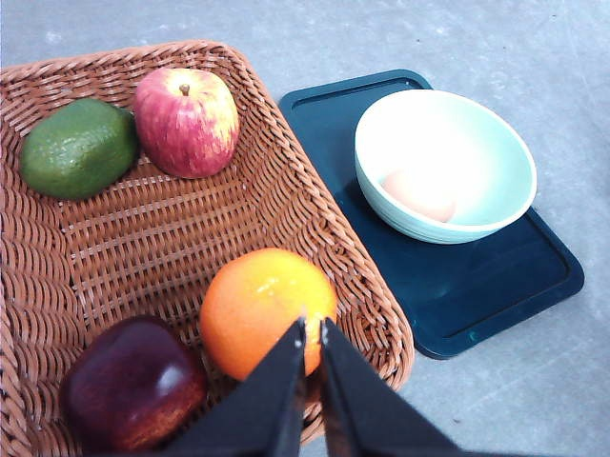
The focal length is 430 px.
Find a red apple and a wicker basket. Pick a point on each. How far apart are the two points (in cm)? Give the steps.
Red apple: pixel (185, 109), depth ≈ 28.1 cm
Wicker basket: pixel (140, 248), depth ≈ 29.9 cm
Difference in the image plane ≈ 9.7 cm
Depth difference = 29.9 − 28.1 = 1.8 cm
Straight-line distance = √(difference in the image plane² + depth difference²) = √(9.7² + 1.8²) = 9.9 cm
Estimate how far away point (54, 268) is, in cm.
26.9
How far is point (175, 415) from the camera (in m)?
0.205
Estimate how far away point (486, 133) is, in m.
0.365
